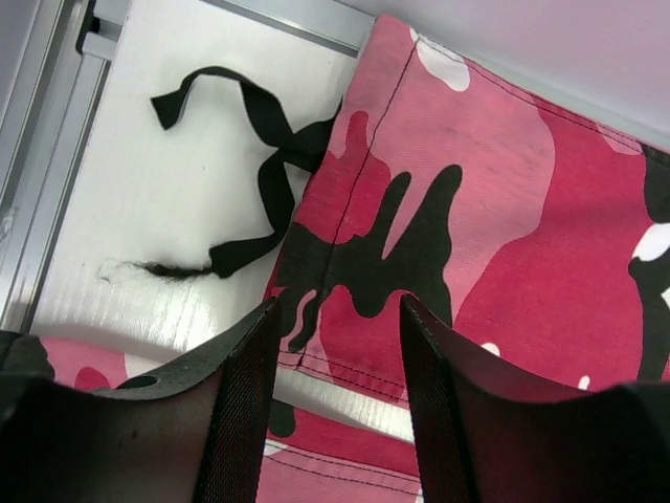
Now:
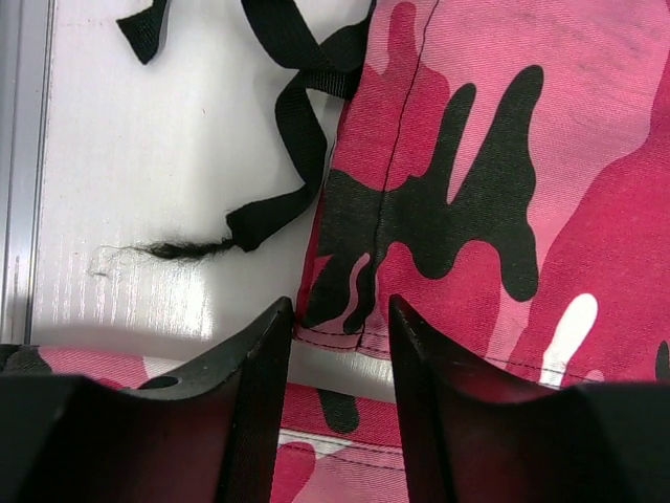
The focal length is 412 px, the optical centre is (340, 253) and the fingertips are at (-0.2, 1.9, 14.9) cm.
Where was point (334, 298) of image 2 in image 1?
[284, 322]
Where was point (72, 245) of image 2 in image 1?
[81, 258]
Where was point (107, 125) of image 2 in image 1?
[127, 170]
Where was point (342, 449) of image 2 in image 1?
[279, 451]
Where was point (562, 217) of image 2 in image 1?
[471, 279]
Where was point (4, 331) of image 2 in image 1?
[3, 326]
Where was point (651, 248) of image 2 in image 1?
[543, 312]
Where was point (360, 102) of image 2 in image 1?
[321, 176]
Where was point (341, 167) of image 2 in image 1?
[302, 221]
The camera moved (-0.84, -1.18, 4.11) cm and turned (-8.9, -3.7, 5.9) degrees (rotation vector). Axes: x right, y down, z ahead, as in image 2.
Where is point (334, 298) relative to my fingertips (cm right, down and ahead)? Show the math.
Match in image 1: (284, 322)
Lens distortion: small
Corrected for the turn = (284, 322) rotated by (8.9, 3.7, -5.9) degrees = (315, 261)
Disparity in y = 261 - 298 = -37 px
Pixels from centre = 261 - 253 = 8 px
Depth = (focal length * move down - pixels from centre * move ahead) / disparity = (412 * (-1.18) - 8 * 4.11) / (-37) = (-486.16 - 32.88) / (-37) = -519.04 / (-37) = 14.0 cm
Right of the camera = (x - centre x) * depth / focal length = (334 - 340) * 14.0 / 412 = -0.2 cm
Down from the camera = (y - centre y) * depth / focal length = (298 - 253) * 14.0 / 412 = 1.5 cm
From the fingertips = (right, down, depth) - fingertips = (-0.2, 1.5, 14.0) - (-0.2, 1.9, 14.9) = (0.0, -0.4, -0.9) cm
Between the fingers? yes
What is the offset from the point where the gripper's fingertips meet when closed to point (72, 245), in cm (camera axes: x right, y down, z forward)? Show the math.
Match in image 1: (81, 258)
Lens distortion: small
Corrected for the turn = (81, 258) rotated by (8.9, 3.7, -5.9) degrees = (114, 219)
Disparity in x = 114 - 72 = 42 px
Pixels from centre = 114 - 340 = -226 px
Depth = (focal length * move right - pixels from centre * move ahead) / disparity = (412 * (-0.84) - (-226) * 4.11) / 42 = (-346.08 - (-928.86)) / 42 = 582.78 / 42 = 13.9 cm
Right of the camera ~ -9.2 cm
Down from the camera ~ -0.3 cm
From the fingertips = (right, down, depth) - fingertips = (-9.2, -0.3, 13.9) - (-0.2, 1.9, 14.9) = (-9.0, -2.2, -1.0) cm
Between the fingers? no
